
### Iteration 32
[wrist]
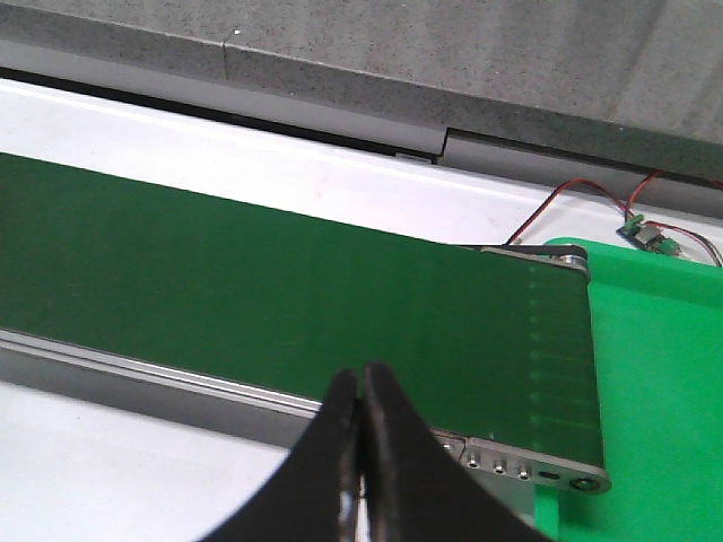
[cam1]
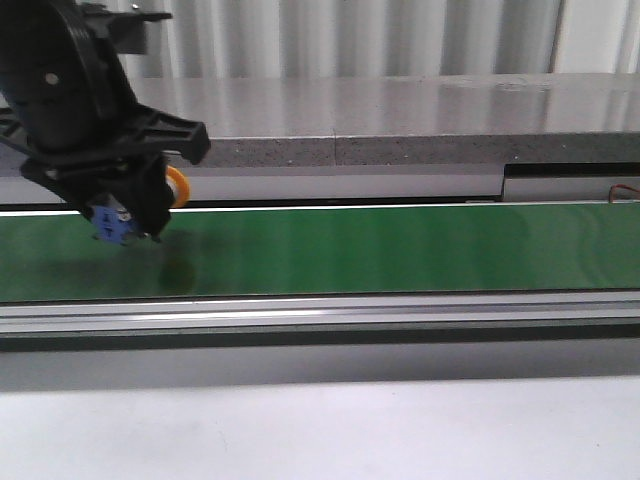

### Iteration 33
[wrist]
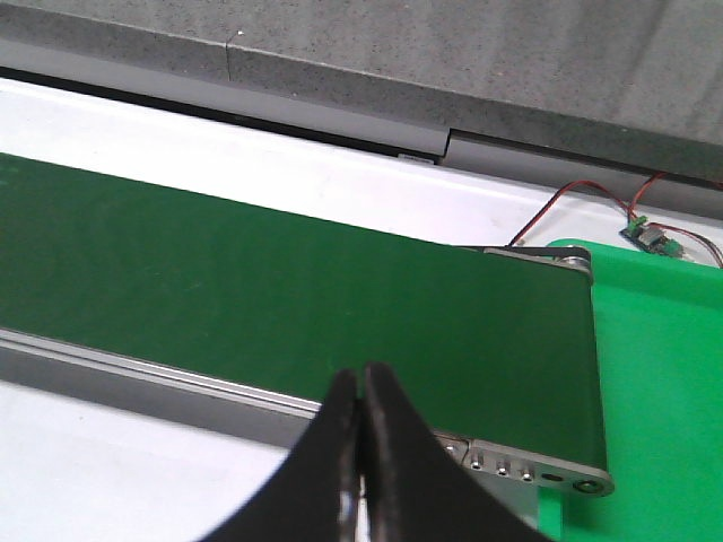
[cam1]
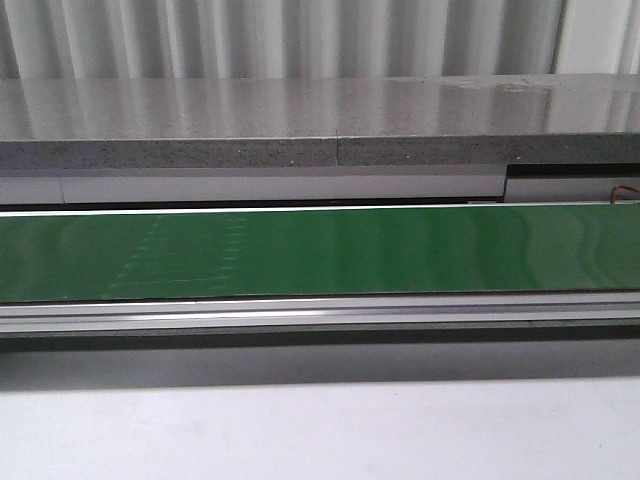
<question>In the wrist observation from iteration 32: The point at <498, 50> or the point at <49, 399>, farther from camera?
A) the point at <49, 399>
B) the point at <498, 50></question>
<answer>B) the point at <498, 50></answer>
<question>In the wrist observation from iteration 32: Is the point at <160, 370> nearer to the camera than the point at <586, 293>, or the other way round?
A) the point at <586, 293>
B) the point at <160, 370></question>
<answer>B) the point at <160, 370></answer>
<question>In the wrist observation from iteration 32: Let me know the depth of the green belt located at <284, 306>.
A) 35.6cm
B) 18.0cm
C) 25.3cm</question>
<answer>A) 35.6cm</answer>
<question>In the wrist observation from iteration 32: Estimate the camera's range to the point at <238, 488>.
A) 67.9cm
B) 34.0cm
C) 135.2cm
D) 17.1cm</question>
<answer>B) 34.0cm</answer>
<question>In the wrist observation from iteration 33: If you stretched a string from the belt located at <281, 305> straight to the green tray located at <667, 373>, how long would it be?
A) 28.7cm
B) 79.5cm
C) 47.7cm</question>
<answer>A) 28.7cm</answer>
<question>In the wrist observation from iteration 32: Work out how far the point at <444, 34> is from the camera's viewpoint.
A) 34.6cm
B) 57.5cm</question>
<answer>B) 57.5cm</answer>
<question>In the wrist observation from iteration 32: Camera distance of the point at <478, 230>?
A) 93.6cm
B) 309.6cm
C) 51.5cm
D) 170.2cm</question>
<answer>C) 51.5cm</answer>
